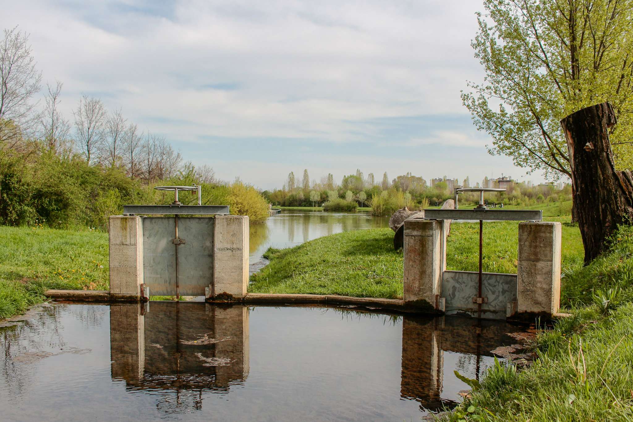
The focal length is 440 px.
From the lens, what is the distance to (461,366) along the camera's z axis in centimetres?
549

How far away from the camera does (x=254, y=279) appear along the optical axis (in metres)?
15.8

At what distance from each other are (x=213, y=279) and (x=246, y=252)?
0.83 metres

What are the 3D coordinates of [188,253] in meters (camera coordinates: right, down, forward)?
(-2.54, 0.84, 8.86)

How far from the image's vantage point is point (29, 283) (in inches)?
361

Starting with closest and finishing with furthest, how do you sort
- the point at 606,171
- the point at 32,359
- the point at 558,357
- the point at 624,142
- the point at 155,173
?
the point at 558,357 < the point at 32,359 < the point at 606,171 < the point at 624,142 < the point at 155,173

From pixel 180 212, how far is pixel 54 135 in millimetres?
34281

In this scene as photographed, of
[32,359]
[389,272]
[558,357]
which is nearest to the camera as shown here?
[558,357]

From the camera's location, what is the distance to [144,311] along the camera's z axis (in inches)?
314

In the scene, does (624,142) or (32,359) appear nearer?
(32,359)

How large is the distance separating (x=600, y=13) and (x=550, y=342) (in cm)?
1646

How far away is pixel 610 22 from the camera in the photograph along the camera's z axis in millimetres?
16828

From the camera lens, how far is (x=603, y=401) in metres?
3.27

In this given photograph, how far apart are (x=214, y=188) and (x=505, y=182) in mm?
34913

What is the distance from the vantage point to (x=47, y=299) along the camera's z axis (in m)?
8.80

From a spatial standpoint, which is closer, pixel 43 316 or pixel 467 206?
pixel 43 316

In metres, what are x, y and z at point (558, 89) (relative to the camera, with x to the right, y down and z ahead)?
(10.33, -5.17, 19.00)

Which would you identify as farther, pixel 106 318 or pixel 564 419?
pixel 106 318

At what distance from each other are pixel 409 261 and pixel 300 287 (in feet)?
11.3

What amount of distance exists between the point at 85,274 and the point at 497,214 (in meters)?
10.2

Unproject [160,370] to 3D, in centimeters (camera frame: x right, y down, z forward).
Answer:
(-186, 191, 532)

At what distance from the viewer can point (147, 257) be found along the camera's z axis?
8891mm

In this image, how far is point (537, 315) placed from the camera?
23.4ft
